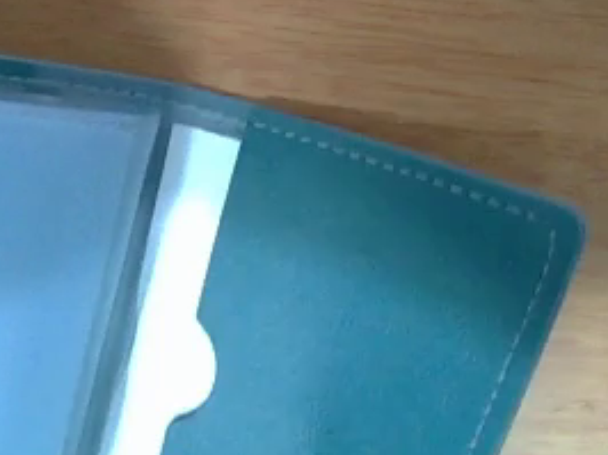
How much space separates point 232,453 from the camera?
16.6 centimetres

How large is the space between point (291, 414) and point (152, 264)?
0.122 ft

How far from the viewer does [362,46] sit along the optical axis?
0.520 feet

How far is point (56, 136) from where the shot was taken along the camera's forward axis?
0.442ft

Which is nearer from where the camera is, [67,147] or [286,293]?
[67,147]

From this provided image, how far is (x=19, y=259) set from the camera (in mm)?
136

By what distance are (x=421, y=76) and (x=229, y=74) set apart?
3.3 centimetres

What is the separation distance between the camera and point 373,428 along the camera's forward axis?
158 millimetres

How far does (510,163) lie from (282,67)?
0.042m

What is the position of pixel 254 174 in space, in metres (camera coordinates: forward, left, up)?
(0.156, 0.009, 0.009)

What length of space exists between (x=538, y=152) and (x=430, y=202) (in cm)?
2.2

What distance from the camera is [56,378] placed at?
0.150 meters

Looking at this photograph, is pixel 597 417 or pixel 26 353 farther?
pixel 597 417

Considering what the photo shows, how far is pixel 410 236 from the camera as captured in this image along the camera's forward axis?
151 mm

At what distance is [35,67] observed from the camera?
0.146 m

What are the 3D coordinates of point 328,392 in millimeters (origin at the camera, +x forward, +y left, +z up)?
(159, -4, -28)

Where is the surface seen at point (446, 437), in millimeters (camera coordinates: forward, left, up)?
(156, -23, -35)

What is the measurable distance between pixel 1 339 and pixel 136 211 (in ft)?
0.116

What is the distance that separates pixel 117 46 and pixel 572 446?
0.107 meters

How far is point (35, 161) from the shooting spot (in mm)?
133
